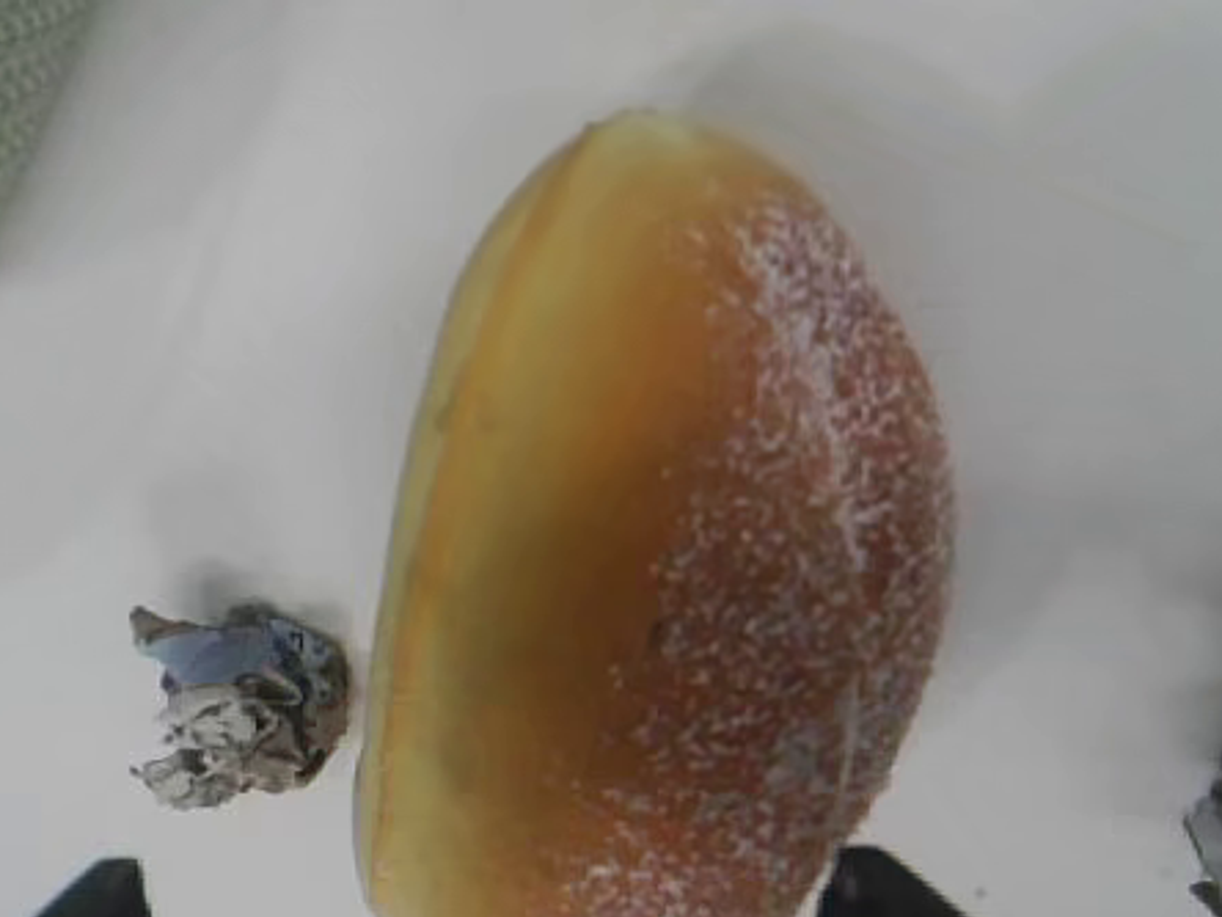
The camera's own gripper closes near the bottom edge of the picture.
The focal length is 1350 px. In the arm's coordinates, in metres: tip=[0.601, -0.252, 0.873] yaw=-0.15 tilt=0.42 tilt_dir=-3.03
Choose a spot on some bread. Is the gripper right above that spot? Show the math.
Bread: pixel (661, 612)
Spot straight below the gripper: (554, 759)
Error right in the picture ≈ 0.009 m
Error up in the picture ≈ 0.019 m
Picture right, in the arm's axes = (cos(yaw), sin(yaw)) = (cos(-0.15), sin(-0.15)) = (0.989, -0.149)
Picture up, in the arm's axes = (-sin(yaw), cos(yaw)) = (0.149, 0.989)
Move = error right × picture right + error up × picture up = 0.009 × (0.989, -0.149) + 0.019 × (0.149, 0.989) = (0.012, 0.017) m
New position = tip + move = (0.601, -0.252) + (0.012, 0.017) = (0.613, -0.235) m
Distance to move = √(0.012² + 0.017²) = 0.021 m
Lined up (within 0.02 m)? 0.021 ≥ 0.02, so no
